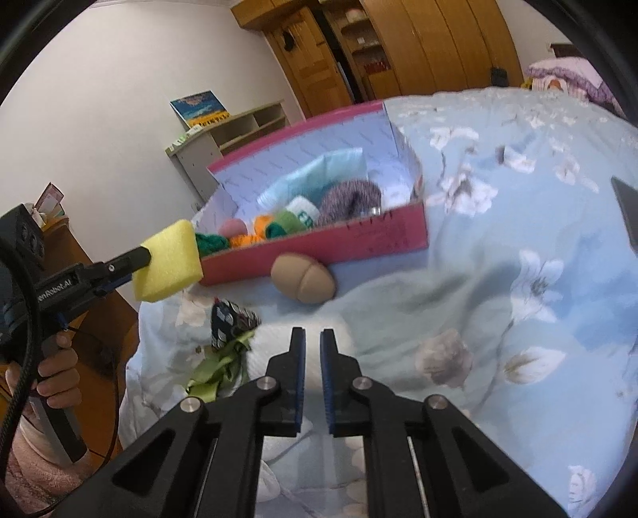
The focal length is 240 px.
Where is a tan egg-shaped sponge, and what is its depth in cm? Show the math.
Location: (303, 285)
Edges: (271, 268), (335, 290)
Size in the image = √((335 - 271)² + (290 - 268)²) = 68 px
Actual size ≈ 5.8 cm
Depth = focal length × actual size / size in the image = 240 × 5.8 / 68 = 20.5 cm
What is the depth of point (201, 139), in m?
1.242
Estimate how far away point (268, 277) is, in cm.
25.9
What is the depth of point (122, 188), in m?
1.080
